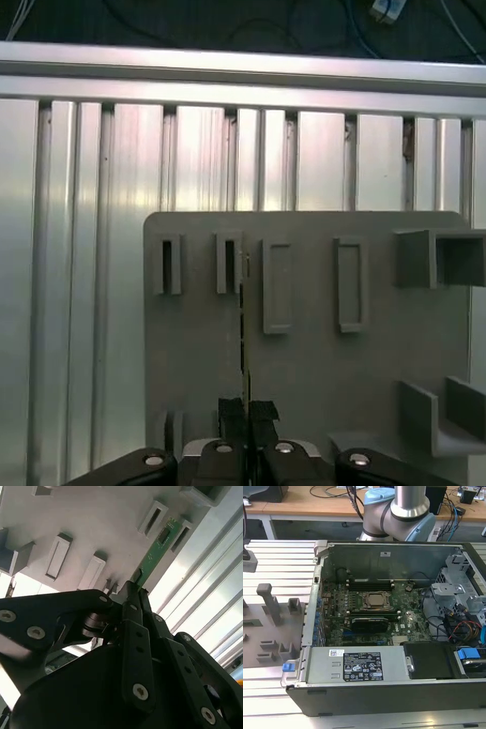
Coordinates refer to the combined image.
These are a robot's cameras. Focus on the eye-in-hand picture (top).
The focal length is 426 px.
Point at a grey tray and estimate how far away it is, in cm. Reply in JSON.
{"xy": [197, 365], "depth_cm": 26.5}
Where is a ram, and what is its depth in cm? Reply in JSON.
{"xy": [245, 332], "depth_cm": 26.4}
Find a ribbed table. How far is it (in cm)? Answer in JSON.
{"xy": [6, 257], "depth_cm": 26.8}
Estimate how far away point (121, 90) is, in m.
0.273
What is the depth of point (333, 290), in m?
0.267
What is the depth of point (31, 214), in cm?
26.9
